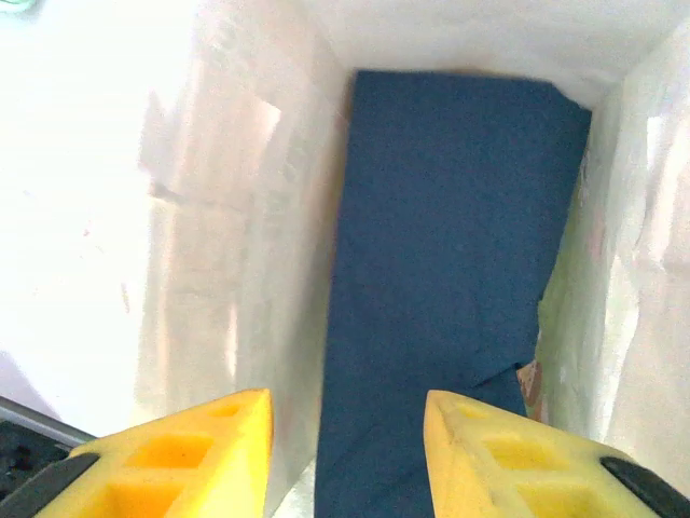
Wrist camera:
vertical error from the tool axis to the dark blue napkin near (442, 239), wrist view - 0.003 meters up.
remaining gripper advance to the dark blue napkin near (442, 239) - 0.087 meters.
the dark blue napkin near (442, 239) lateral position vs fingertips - 0.038 meters right.
